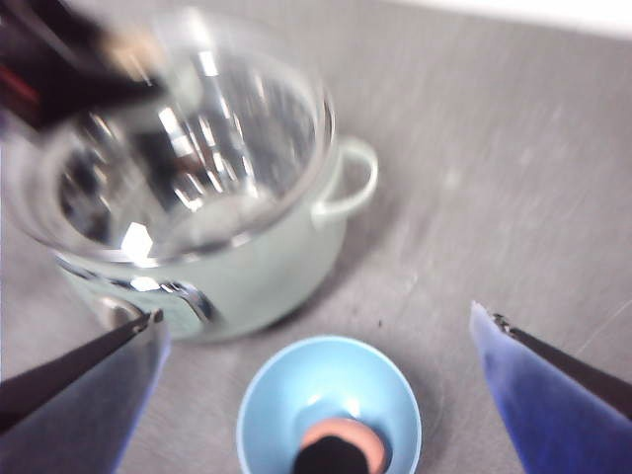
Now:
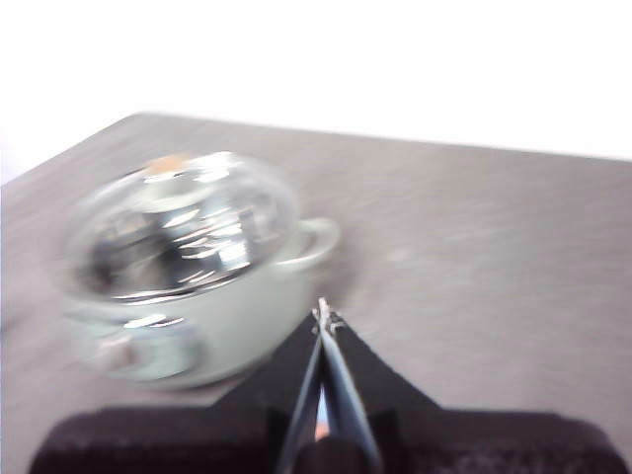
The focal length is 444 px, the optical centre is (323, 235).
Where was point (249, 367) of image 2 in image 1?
[274, 318]
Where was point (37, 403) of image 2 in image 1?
[38, 345]
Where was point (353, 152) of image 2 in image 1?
[397, 28]
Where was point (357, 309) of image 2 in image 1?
[400, 252]
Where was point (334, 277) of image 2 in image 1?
[373, 204]
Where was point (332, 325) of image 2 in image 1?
on the gripper
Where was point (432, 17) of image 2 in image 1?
out of view
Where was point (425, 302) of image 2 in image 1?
[484, 242]
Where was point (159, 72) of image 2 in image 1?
out of view
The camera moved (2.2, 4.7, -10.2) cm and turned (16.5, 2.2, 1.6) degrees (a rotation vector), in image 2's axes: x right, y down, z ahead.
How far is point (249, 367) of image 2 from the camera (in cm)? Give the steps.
Same point in image 1: (274, 318)
Lens distortion: small
With the camera's turn undone = (274, 318) rotated by (-16.5, -2.2, -1.6) degrees = (255, 465)
Disparity in y = 465 − 367 = 98 px
Pixels from centre = 465 − 235 = 230 px
Depth = (focal length × move down − pixels from centre × move ahead) ÷ disparity = (444 × 4.7 − 230 × (-10.2)) ÷ 98 = (2086.8 − (-2346)) ÷ 98 = 4432.8 ÷ 98 = 45.2 cm
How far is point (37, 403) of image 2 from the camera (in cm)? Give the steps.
Same point in image 1: (38, 345)
Lens distortion: small
With the camera's turn undone = (38, 345) rotated by (-16.5, -2.2, -1.6) degrees = (-21, 511)
Disparity in y = 511 − 403 = 108 px
Pixels from centre = 511 − 235 = 276 px
Depth = (focal length × move down − pixels from centre × move ahead) ÷ disparity = (444 × 4.7 − 276 × (-10.2)) ÷ 108 = (2086.8 − (-2815.2)) ÷ 108 = 4902 ÷ 108 = 45.4 cm
